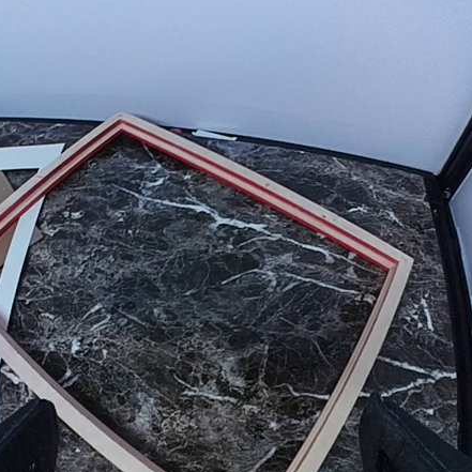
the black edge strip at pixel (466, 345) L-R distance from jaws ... right: 300 mm
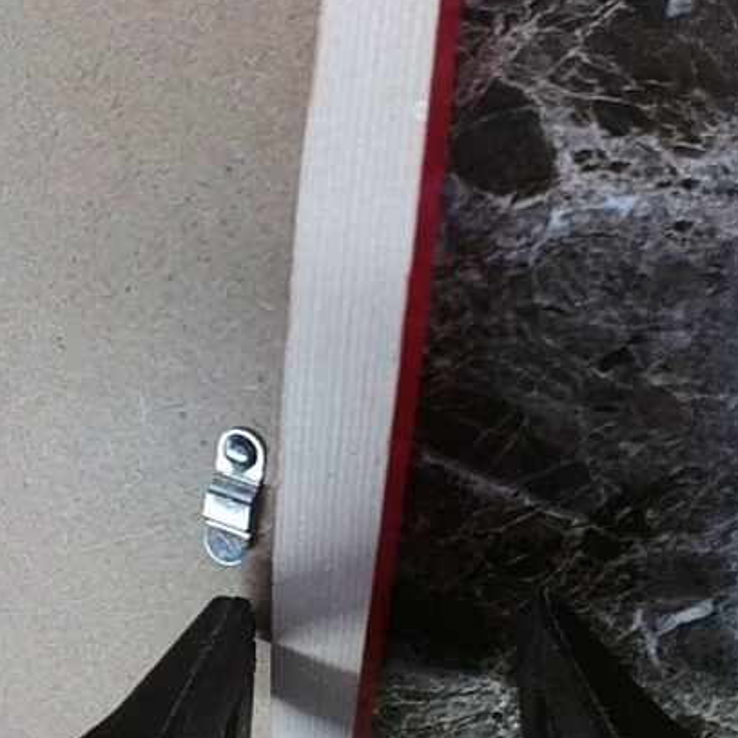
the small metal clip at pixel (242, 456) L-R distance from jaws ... left: 23 mm
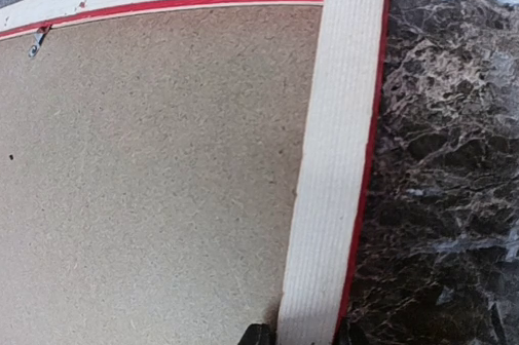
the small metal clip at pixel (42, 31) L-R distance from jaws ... left: 126 mm
